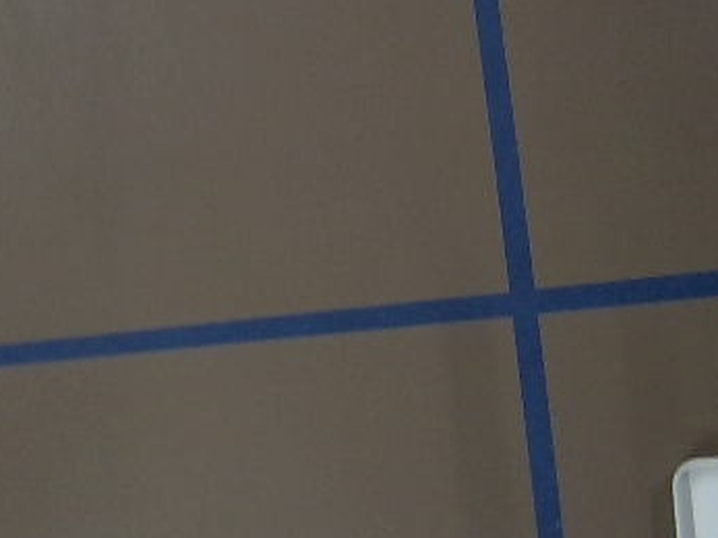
From the viewpoint of this photo, the point at [112, 431] is 42.7 cm away.
The depth at the point at [48, 121] is 43.5 cm.
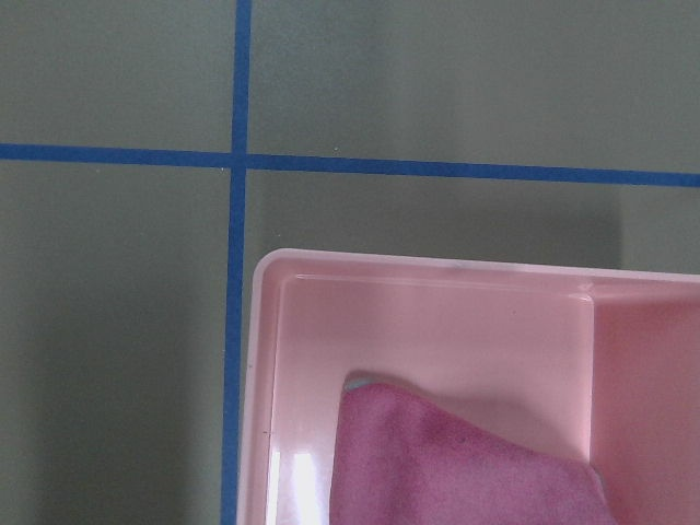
From the viewpoint of this photo, the point at [452, 398] is 34.4 cm away.
The depth at the point at [588, 272] is 25.3 cm.
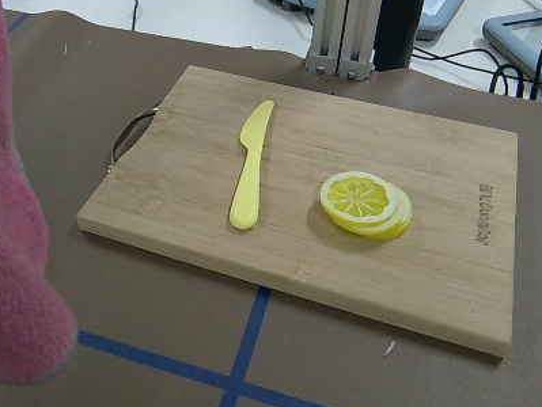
From the viewpoint of this photo, the point at [279, 304] is 46.5 cm away.
The depth at the point at [208, 153] is 55.2 cm.
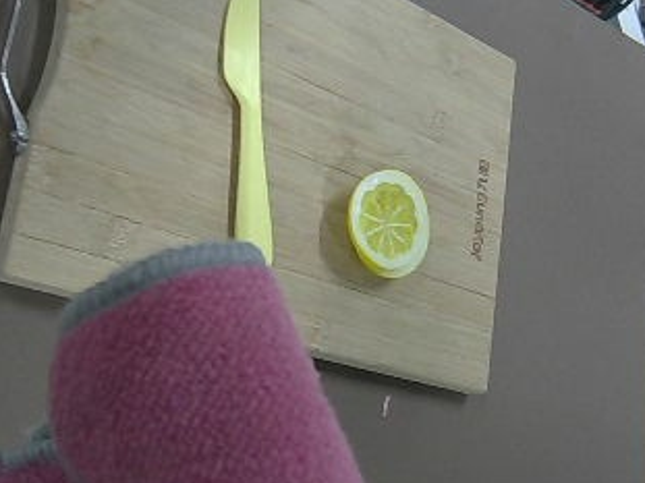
From the viewpoint of this photo, the point at [457, 239] is 62.5 cm away.
The depth at the point at [13, 71] is 46.1 cm.
